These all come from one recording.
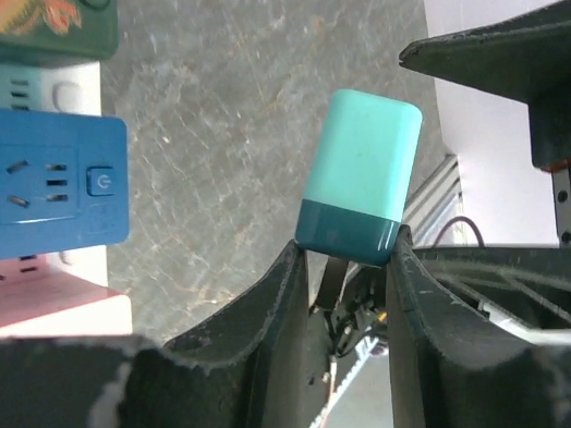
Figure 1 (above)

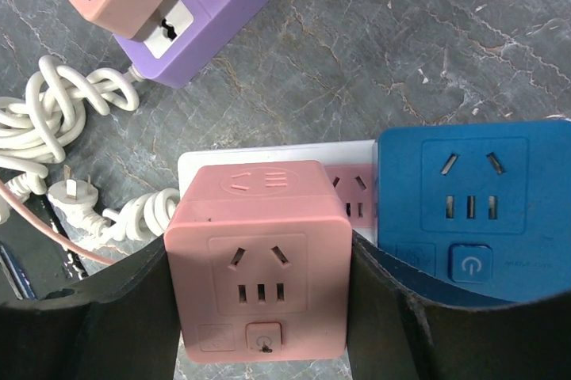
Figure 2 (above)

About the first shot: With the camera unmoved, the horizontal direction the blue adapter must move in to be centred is right.
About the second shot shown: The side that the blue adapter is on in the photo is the right.
